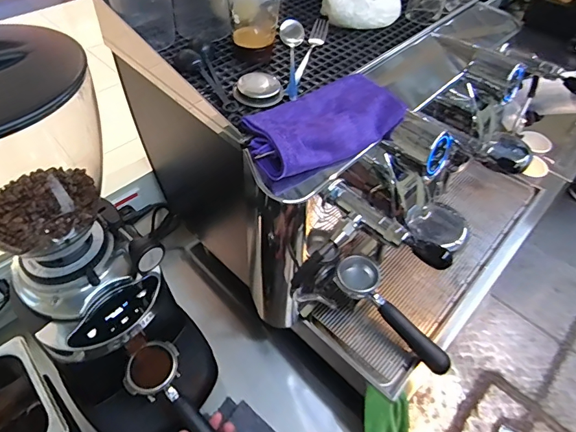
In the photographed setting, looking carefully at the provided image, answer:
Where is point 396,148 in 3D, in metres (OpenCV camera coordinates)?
(0.145, -0.093, 0.547)

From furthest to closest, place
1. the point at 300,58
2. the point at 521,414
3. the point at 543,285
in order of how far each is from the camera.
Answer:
the point at 543,285 > the point at 521,414 > the point at 300,58

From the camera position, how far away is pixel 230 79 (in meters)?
0.560

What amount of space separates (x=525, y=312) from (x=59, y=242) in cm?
179.0

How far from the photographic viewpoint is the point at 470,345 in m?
1.654

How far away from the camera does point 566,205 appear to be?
2.092 metres

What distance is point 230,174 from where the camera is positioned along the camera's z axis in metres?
0.704

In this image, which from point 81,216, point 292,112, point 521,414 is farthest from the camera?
point 521,414

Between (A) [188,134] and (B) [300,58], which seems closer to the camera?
(B) [300,58]

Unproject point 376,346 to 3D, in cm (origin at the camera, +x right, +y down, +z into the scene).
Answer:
(14.3, 21.1, 69.8)

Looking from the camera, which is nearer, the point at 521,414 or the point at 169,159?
the point at 169,159

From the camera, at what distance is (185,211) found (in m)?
0.808

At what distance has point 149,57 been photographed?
52.2 centimetres

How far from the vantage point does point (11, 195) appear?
481 millimetres

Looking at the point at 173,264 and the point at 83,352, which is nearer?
the point at 83,352

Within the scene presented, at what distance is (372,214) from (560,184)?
85.3 cm

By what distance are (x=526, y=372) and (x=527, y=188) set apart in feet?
3.271

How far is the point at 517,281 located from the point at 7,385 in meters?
1.839

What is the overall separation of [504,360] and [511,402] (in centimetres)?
14.6

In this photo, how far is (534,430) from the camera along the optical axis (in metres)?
1.471

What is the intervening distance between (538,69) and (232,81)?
57.5 centimetres

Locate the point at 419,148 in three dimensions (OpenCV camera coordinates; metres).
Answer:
(0.171, -0.089, 0.533)

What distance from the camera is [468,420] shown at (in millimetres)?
1508
